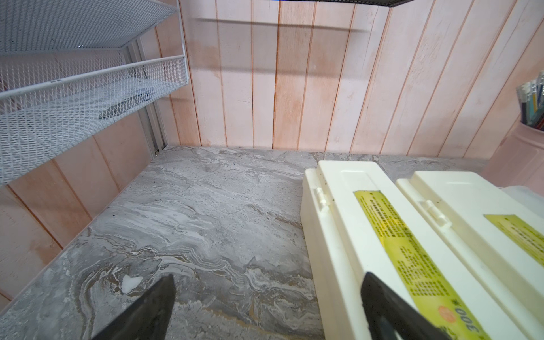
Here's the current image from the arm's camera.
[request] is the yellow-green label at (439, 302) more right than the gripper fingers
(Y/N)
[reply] Y.
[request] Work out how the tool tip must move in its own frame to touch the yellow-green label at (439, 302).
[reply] 103 mm to the right, 27 mm down, 7 mm forward.
